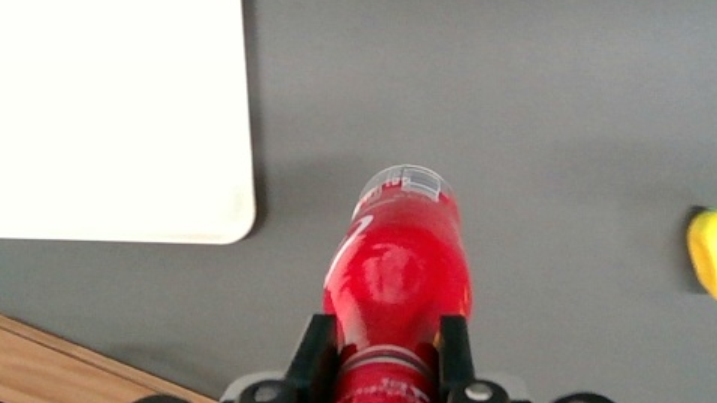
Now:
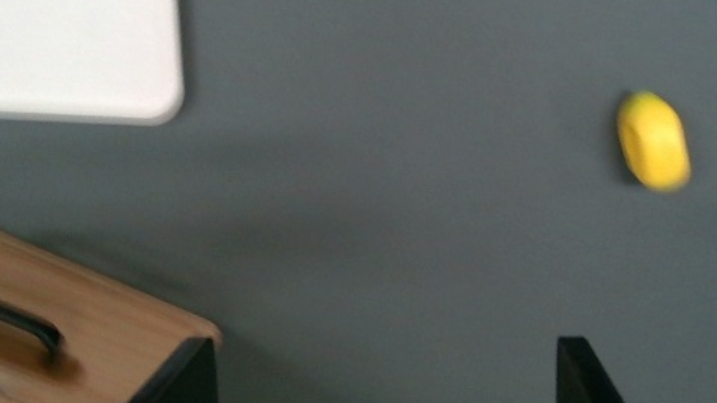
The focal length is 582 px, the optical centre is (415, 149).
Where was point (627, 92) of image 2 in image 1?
[696, 207]
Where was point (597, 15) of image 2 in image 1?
[665, 134]
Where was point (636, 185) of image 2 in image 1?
[706, 296]
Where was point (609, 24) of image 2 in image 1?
[677, 142]
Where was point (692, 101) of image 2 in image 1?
out of view
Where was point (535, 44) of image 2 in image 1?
[603, 163]
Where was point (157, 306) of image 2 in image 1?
out of view
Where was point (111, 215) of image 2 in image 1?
[186, 330]
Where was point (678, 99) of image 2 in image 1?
out of view
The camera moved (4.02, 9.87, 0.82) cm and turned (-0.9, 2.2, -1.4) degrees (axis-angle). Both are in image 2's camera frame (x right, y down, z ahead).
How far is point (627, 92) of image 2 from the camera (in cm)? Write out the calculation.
In image 1: (696, 207)
Lens distortion: small
Corrected for the turn = (696, 207) rotated by (0.9, -2.2, 1.4) degrees = (667, 203)
Shift in y = 203 - 92 = 111 px
Pixels from centre = 203 - 149 = 54 px
Depth = (focal length * move down - pixels from centre * move ahead) / shift = (582 * 9.87 - 54 * 0.82) / 111 = (5744.34 - 44.28) / 111 = 5700.06 / 111 = 51.4 cm
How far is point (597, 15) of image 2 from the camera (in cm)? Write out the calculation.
In image 1: (665, 134)
Lens distortion: small
Corrected for the turn = (665, 134) rotated by (0.9, -2.2, 1.4) degrees = (639, 131)
Shift in y = 131 - 15 = 116 px
Pixels from centre = 131 - 149 = -18 px
Depth = (focal length * move down - pixels from centre * move ahead) / shift = (582 * 9.87 - (-18) * 0.82) / 116 = (5744.34 - (-14.76)) / 116 = 5759.1 / 116 = 49.6 cm
